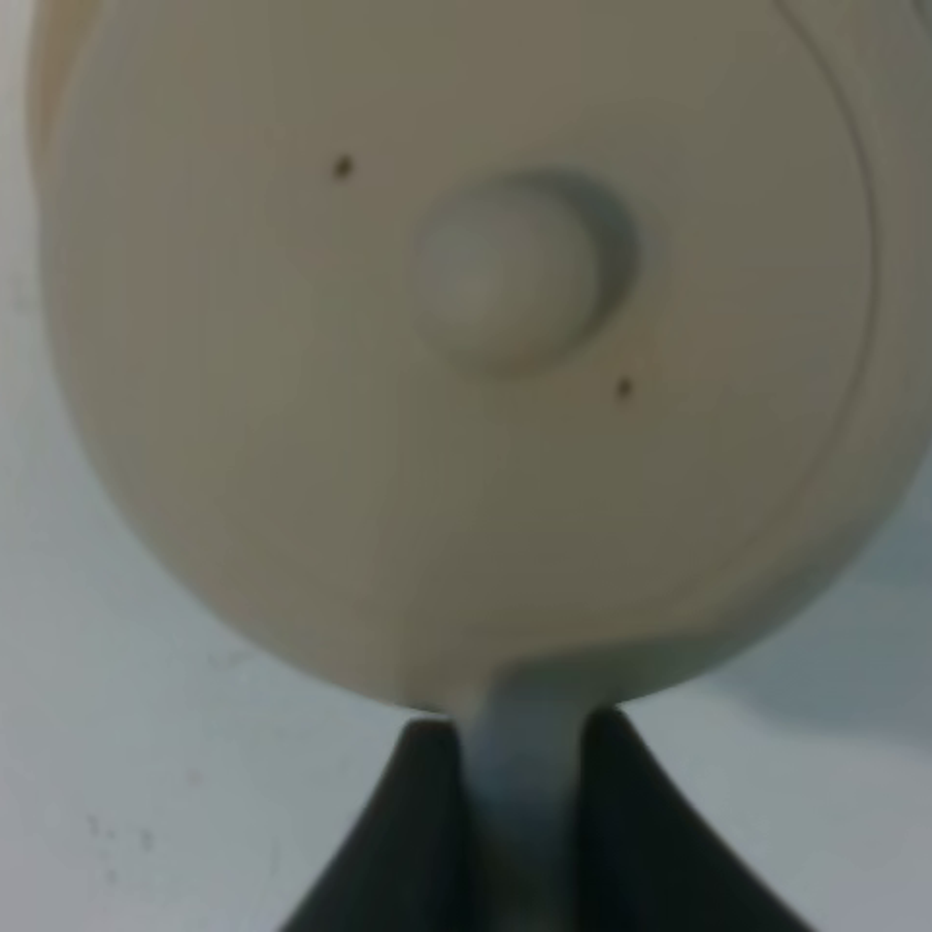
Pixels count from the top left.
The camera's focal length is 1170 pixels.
how far ahead of the gripper tips is the lid at pixel [515, 274] along its axis

Estimated 2.1 cm.

camera view, up or down, to get the fingers pointed at the lid at pixel [515, 274]

Direction: up.

How far left or right of the fingertips is the lid at pixel [515, 274]?

Just about 0.2 cm right.

